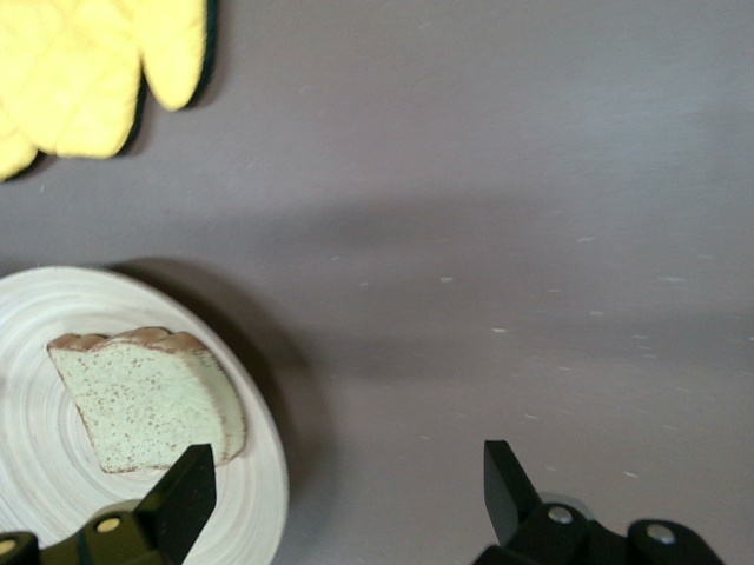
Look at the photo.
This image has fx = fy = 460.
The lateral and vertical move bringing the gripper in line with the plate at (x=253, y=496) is 8.1 cm to the left and 11.6 cm down.
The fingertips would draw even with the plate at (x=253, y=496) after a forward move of 15.9 cm.
